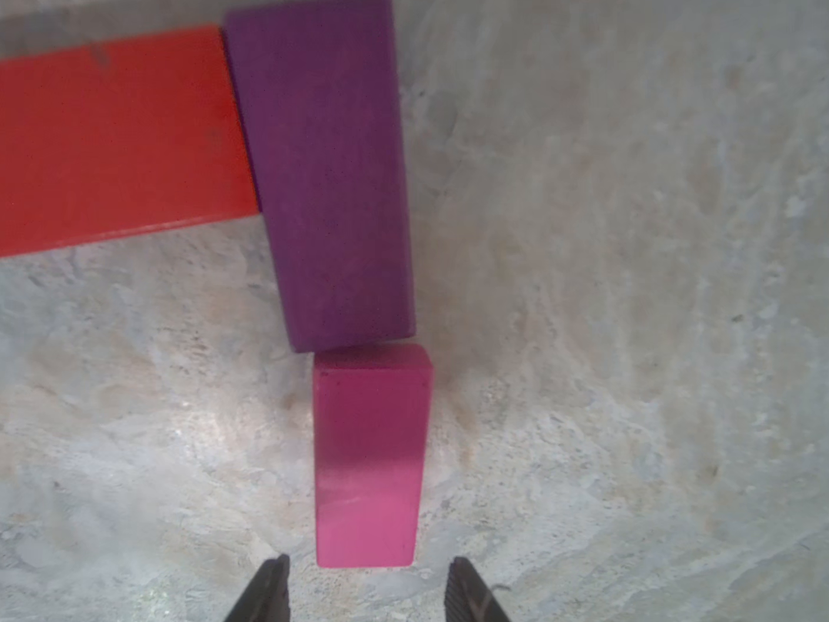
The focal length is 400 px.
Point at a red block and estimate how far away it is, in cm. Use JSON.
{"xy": [85, 143], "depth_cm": 7.3}
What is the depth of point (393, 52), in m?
0.071
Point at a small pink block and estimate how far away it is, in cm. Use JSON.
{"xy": [371, 383], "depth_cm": 9.1}
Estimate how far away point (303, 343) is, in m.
0.090
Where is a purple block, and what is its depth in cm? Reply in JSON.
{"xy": [313, 60], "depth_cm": 7.0}
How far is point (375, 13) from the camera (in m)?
0.068
